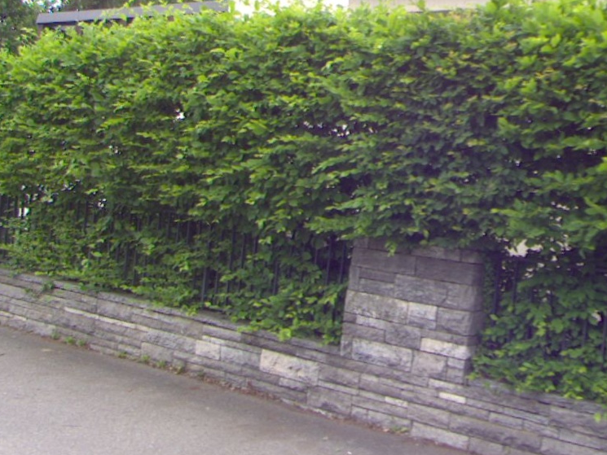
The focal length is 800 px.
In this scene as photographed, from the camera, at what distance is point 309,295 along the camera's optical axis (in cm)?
627

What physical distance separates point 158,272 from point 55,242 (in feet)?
5.37

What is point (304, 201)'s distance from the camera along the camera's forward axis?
590cm

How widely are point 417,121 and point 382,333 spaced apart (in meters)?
1.44

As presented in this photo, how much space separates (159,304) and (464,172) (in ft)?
10.6

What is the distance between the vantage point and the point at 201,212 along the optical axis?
6.65 m

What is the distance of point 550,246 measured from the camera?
4737 millimetres

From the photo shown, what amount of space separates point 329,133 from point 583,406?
2788 mm

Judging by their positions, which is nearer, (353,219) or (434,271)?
(434,271)

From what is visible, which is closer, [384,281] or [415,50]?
[415,50]

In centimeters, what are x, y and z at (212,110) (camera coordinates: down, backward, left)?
(-86, -631, 67)

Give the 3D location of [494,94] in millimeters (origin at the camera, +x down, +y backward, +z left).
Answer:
(-833, -5123, -1242)

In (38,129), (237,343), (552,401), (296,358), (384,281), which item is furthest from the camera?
(38,129)

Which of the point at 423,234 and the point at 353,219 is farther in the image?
the point at 353,219

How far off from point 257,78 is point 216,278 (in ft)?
6.45

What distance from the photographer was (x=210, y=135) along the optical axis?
6.71m

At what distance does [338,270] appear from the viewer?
262 inches

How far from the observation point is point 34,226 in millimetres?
8672

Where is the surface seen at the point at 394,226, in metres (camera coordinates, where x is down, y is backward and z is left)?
(-0.01, -5.41, -0.62)

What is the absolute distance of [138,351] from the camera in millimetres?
7244

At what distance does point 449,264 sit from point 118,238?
3.52 meters

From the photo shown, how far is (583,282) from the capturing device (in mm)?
4973

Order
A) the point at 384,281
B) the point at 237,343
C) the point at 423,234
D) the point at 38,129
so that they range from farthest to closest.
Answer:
the point at 38,129, the point at 237,343, the point at 384,281, the point at 423,234
